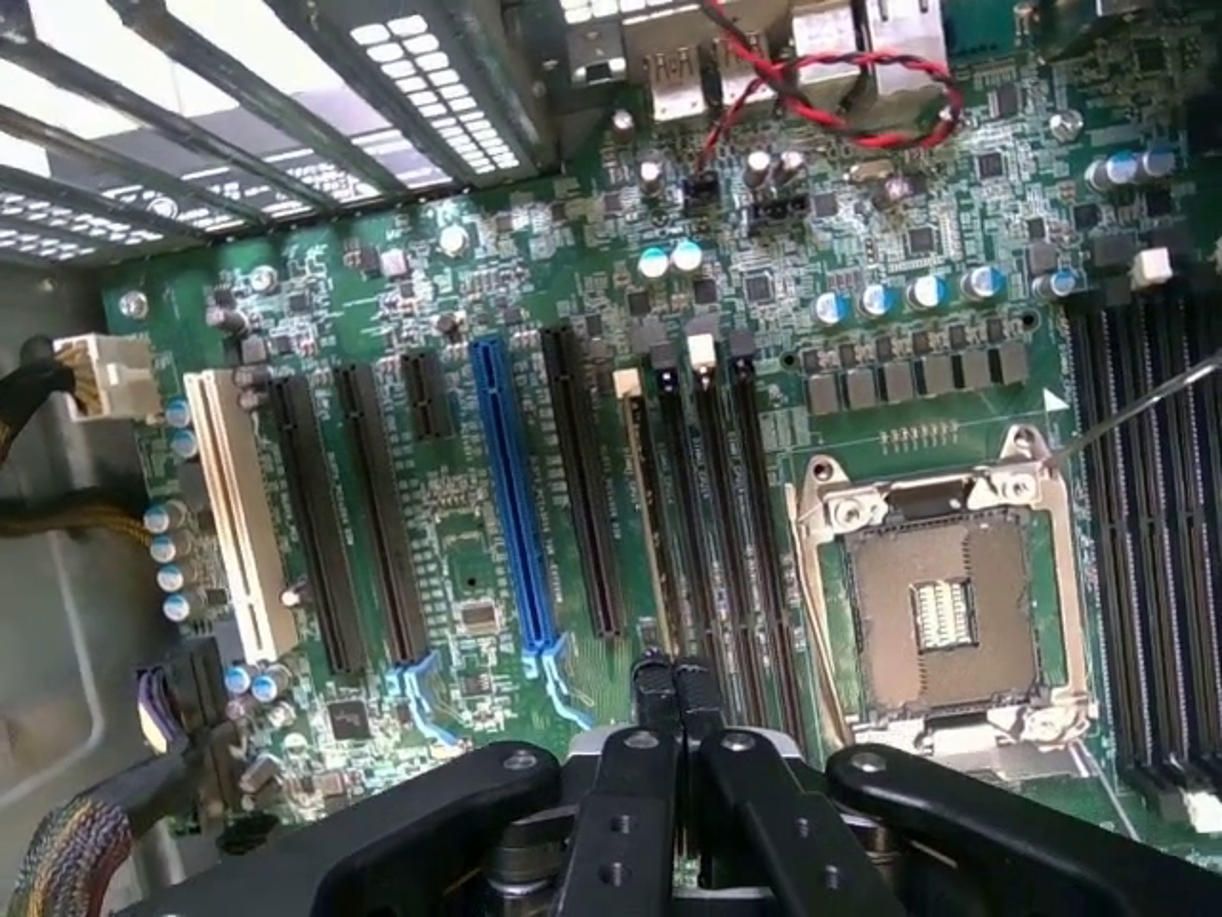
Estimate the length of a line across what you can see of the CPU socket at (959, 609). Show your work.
True size ~ 7.6 cm
Edge pixels: (810, 629), (1077, 595)
Size in pixels = sqrt((1077 - 810)**2 + (629 - 595)**2) = 269 px
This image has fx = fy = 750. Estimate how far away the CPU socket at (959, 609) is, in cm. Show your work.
Depth = focal length * true size / size in pixels = 750 * 7.6 / 269 = 21.2 cm
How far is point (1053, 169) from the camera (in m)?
0.202
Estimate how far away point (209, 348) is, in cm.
22.4
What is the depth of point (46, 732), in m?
0.193
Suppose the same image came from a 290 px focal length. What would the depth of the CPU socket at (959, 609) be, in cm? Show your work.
Depth = focal length * true size / size in pixels = 290 * 7.6 / 269 = 8.2 cm
